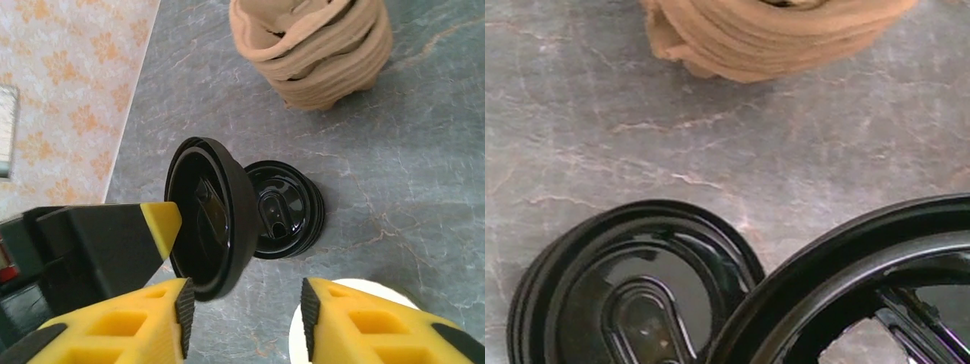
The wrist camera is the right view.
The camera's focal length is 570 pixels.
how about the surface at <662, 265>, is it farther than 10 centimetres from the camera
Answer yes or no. Yes
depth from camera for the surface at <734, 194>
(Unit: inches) 10.6
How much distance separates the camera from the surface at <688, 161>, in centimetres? 26.4
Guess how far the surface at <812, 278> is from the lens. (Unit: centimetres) 8.5
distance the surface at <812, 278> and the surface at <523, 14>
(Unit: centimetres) 21.0
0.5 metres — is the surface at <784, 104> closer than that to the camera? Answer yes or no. Yes
